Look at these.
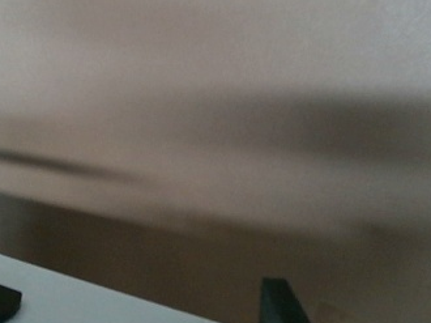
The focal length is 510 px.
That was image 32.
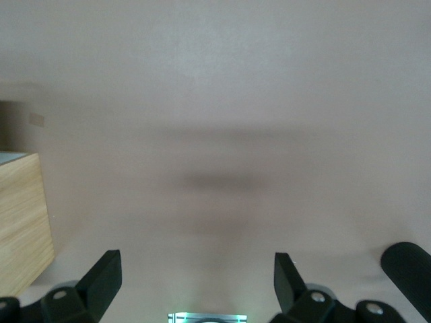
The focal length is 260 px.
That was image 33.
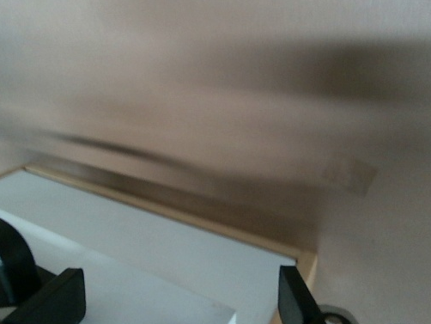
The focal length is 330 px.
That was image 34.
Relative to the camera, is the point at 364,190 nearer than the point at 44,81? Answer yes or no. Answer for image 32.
Yes
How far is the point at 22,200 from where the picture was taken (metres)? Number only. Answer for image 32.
0.345
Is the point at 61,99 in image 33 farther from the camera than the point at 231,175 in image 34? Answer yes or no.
Yes
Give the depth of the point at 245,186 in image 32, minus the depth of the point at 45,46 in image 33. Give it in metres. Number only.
-0.185
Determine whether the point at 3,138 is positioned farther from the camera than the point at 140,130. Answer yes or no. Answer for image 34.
Yes
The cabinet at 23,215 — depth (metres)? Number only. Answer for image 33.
0.497
